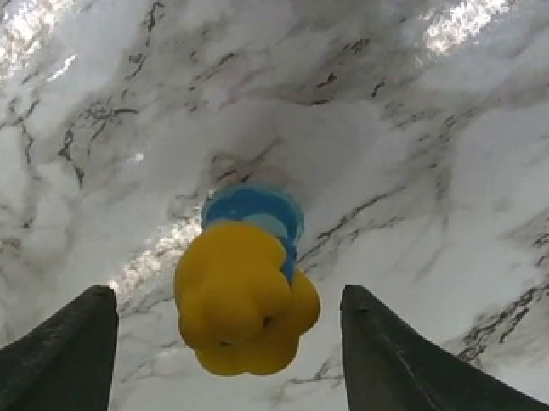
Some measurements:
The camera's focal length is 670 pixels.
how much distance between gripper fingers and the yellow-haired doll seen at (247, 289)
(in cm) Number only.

2

